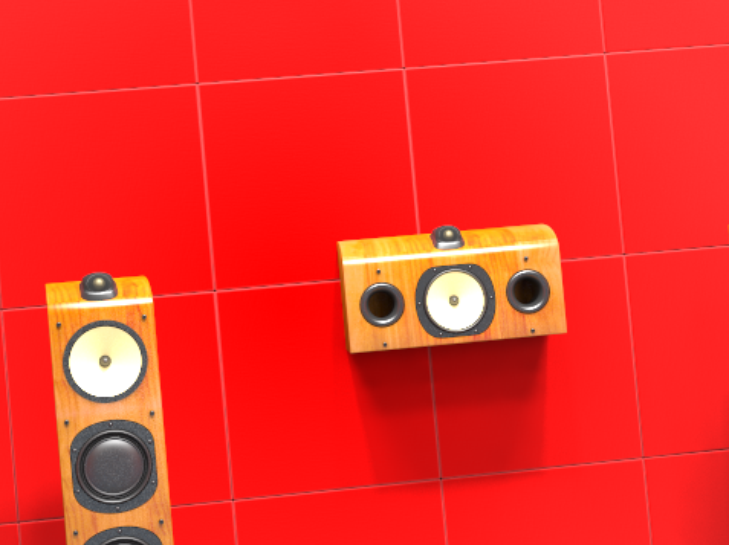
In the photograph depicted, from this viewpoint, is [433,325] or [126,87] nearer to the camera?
[433,325]

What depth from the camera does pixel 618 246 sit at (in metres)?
3.30

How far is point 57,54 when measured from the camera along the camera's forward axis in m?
3.24

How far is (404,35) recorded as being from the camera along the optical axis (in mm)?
3288

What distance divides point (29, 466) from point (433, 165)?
3.91 feet

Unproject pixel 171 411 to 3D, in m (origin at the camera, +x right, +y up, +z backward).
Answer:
(-0.46, -0.33, -3.24)

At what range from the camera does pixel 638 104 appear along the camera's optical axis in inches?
131

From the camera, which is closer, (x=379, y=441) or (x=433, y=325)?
(x=433, y=325)

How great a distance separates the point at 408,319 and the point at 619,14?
96 cm

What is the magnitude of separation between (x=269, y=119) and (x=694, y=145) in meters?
1.05

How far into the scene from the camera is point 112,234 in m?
3.24

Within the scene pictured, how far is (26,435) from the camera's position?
322 cm

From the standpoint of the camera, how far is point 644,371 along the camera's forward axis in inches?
130

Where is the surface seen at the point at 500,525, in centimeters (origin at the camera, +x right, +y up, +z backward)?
(33, -61, -327)

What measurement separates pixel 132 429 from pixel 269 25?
1.10 m

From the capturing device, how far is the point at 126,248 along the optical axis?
10.6 feet

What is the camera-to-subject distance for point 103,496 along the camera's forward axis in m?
2.68

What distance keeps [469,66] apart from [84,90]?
927 millimetres

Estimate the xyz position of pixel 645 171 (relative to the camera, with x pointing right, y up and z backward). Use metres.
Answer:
(0.69, 0.25, -3.31)

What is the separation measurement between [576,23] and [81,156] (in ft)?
4.08
